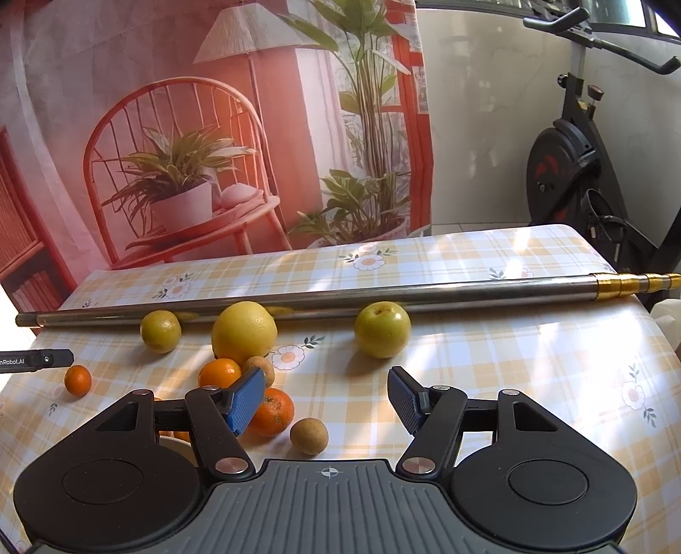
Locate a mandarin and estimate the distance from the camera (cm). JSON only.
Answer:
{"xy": [272, 411], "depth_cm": 21.4}

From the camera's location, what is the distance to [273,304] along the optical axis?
0.31 m

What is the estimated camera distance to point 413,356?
10.31 inches

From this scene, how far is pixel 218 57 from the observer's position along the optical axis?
0.47 m

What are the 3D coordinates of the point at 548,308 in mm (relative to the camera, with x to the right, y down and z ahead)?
(226, 11, 264)

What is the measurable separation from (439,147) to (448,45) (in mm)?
445

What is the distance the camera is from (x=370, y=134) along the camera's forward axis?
0.73 meters

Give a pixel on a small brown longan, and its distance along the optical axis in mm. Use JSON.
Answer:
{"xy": [308, 435], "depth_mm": 201}

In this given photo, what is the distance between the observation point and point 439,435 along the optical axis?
6.7 cm

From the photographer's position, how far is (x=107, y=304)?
1.399ft

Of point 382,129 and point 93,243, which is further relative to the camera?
point 382,129

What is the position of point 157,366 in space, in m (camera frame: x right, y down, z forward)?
(-0.181, 0.074, 0.303)

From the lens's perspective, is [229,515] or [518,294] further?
[518,294]

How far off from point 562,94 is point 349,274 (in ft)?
4.40

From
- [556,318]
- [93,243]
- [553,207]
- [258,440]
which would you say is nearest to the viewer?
[258,440]

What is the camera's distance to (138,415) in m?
0.07

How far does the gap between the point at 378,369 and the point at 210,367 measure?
141 mm

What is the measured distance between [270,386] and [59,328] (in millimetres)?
432

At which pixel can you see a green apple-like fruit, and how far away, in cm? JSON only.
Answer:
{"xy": [382, 329], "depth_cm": 24.7}

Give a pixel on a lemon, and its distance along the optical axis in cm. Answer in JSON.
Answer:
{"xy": [244, 333], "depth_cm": 26.2}

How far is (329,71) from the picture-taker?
23.52 inches

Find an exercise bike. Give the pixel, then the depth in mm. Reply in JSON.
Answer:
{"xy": [574, 170], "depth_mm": 680}
